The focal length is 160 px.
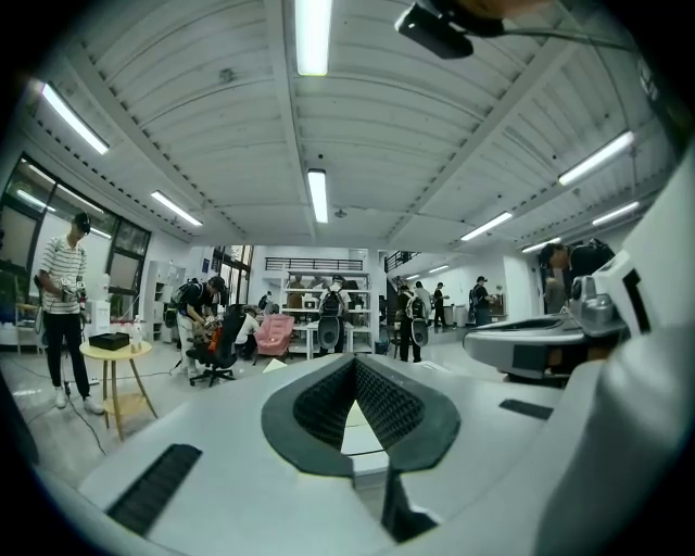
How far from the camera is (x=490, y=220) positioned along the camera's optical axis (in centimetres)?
225.4

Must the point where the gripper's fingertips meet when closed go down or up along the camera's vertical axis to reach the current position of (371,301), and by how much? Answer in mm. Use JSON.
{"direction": "down", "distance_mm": 558}

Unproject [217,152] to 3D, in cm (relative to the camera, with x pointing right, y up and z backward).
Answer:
(-159.7, 148.0, -137.3)

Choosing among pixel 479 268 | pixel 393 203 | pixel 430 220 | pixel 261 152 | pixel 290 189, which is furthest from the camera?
pixel 479 268

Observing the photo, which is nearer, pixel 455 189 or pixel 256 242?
pixel 455 189

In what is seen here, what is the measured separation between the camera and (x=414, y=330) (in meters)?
2.50

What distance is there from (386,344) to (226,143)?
14.109 feet

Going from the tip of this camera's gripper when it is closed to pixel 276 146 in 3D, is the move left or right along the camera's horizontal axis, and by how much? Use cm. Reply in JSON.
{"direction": "left", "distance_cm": 83.8}

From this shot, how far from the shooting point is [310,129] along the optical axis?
1323 millimetres

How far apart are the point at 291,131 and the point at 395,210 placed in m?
2.18

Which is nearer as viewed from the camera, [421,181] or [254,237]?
[421,181]

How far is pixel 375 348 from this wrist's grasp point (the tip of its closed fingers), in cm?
363.7

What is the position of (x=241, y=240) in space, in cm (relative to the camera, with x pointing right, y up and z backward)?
(-277.4, 87.8, -371.1)

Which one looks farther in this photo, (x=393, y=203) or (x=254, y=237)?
(x=254, y=237)

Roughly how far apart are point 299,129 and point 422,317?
312.2 cm

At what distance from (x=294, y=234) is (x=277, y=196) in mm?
1534

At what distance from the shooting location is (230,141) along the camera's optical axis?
128.5 cm

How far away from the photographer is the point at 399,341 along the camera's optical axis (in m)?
2.98

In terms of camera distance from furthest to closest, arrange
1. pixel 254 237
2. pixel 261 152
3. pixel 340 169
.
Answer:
pixel 254 237
pixel 340 169
pixel 261 152

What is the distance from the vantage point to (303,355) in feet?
10.19

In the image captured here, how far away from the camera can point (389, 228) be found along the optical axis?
3590 mm

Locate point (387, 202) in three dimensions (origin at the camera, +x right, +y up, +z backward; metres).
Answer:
(0.635, 1.232, -2.620)

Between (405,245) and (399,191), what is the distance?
208.7cm

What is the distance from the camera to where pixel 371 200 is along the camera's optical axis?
2575mm

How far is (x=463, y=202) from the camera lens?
93.53 inches

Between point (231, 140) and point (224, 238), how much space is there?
307.0 centimetres

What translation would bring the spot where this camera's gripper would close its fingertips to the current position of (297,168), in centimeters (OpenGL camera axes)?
(-59.4, 123.0, -147.6)
